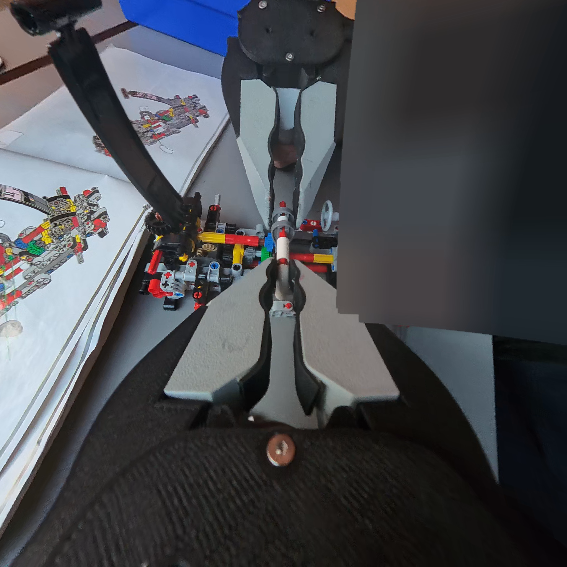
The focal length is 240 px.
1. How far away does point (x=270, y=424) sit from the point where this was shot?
Close to 6.2 in.
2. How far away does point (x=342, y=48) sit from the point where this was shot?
Close to 6.6 in.
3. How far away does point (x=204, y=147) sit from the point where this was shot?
Close to 10.6 in.
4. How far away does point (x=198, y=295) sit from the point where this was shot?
Close to 6.6 in.
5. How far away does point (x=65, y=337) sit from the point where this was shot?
Close to 5.8 in.
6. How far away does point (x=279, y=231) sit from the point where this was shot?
Close to 6.2 in.
